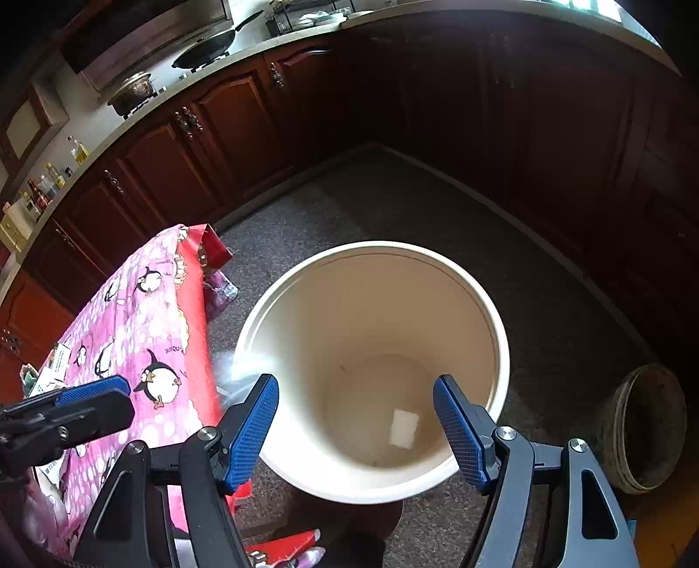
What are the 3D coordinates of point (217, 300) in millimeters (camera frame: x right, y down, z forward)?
(-262, -20, 481)

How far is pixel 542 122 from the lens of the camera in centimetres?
44.4

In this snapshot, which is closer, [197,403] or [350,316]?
[197,403]

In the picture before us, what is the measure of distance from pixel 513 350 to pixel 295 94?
1322 mm

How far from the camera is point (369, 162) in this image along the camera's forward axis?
127.2cm

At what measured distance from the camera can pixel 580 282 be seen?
0.64 meters

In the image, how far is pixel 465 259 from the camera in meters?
0.81

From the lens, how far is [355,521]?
48.1 centimetres

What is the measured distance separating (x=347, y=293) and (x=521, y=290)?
2.023 ft

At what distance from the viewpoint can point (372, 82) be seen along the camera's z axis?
91.0 cm

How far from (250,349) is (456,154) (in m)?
1.00

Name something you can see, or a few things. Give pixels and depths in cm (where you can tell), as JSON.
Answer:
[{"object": "small dark bowl", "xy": [646, 428]}, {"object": "carpeted floor", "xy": [393, 196], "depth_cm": 106.6}, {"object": "white sponge", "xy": [404, 428]}]

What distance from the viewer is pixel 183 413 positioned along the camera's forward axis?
161 millimetres

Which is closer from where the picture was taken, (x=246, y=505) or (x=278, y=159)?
(x=246, y=505)

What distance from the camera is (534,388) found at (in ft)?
1.81

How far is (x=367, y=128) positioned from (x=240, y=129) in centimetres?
66.5

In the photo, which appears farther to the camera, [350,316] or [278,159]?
[278,159]

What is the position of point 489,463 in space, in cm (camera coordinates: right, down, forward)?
(4.1, 4.5, 6.3)
